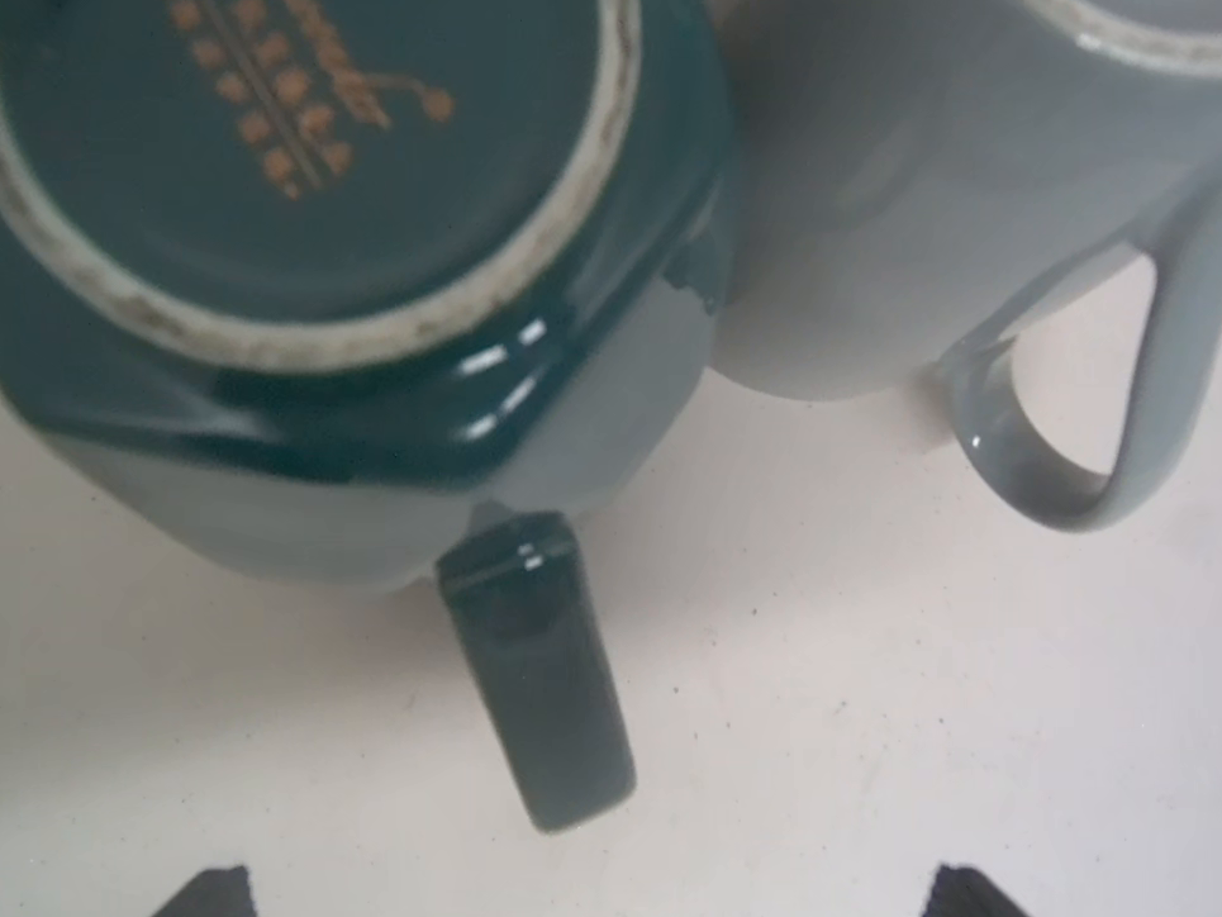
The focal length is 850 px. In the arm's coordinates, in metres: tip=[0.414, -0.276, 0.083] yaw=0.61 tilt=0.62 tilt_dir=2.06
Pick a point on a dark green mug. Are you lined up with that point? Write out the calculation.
Dark green mug: at (307, 48)
Where the gripper would land if it went straight down: (547, 765)
Gap right in the picture ≈ -0.023 m
Gap up in the picture ≈ 0.068 m
Picture right, in the arm's axes = (cos(yaw), sin(yaw)) = (cos(0.61), sin(0.61)) = (0.820, 0.573)
Picture up, in the arm's axes = (-sin(yaw), cos(yaw)) = (-0.573, 0.820)
Move = gap right · picture right + gap up · picture up = -0.023 · (0.820, 0.573) + 0.068 · (-0.573, 0.820) = (-0.058, 0.043) m
New position = tip + move = (0.414, -0.276) + (-0.058, 0.043) = (0.356, -0.233) m
Distance to move = √((-0.058)² + 0.043²) = 0.072 m
Lined up (within 0.02 m)? 0.072 ≥ 0.02, so no
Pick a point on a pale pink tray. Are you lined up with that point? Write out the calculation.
Pale pink tray: at (1123, 799)
Where the gripper would land if it went straight down: (547, 765)
Gap right in the picture ≈ 0.117 m
Gap up in the picture ≈ -0.009 m
Picture right, in the arm's axes = (cos(yaw), sin(yaw)) = (cos(0.61), sin(0.61)) = (0.820, 0.573)
Picture up, in the arm's axes = (-sin(yaw), cos(yaw)) = (-0.573, 0.820)
Move = gap right · picture right + gap up · picture up = 0.117 · (0.820, 0.573) + (-0.009) · (-0.573, 0.820) = (0.101, 0.060) m
New position = tip + move = (0.414, -0.276) + (0.101, 0.060) = (0.515, -0.216) m
Distance to move = √(0.101² + 0.060²) = 0.117 m
Lined up (within 0.02 m)? 0.117 ≥ 0.02, so no
